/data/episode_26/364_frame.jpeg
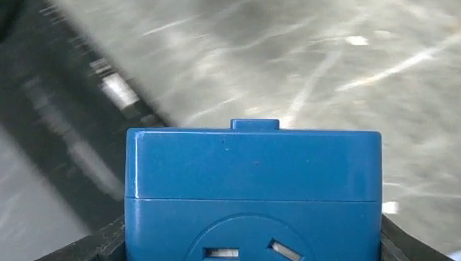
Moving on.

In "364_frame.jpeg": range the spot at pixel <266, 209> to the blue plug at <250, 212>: 0.4 cm
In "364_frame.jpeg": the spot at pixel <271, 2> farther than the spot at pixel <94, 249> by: 19.0 cm
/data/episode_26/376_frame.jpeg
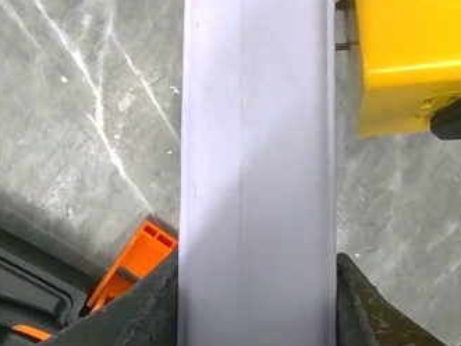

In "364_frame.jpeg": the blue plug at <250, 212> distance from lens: 9.7 cm
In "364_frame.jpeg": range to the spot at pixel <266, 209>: 9.7 cm
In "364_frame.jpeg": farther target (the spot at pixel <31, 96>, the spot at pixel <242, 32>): The spot at pixel <31, 96>
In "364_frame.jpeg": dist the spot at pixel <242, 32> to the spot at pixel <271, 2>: 2.8 cm
